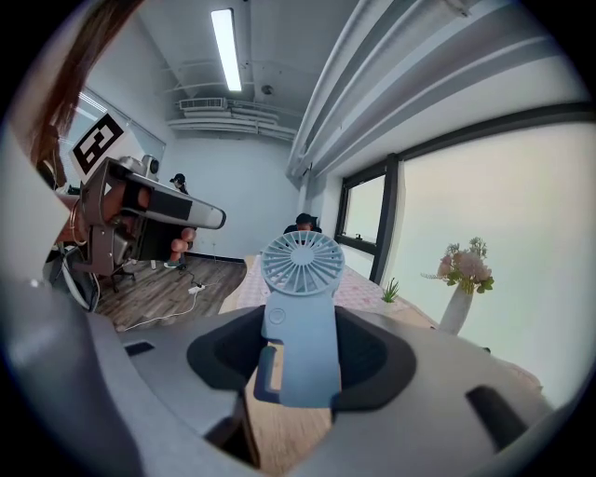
If you measured straight from the blue fan @ [296, 306] to the point at [277, 263] with a ruler, what would you get?
Answer: 37 millimeters
depth from camera for the blue fan @ [296, 306]
Answer: 87 millimeters
Is the point at [252, 333] more remote from the camera than the point at [399, 188]? Return a boolean.
Answer: false
what is distance of the point at [313, 215] to the camera
Answer: 2438 millimeters
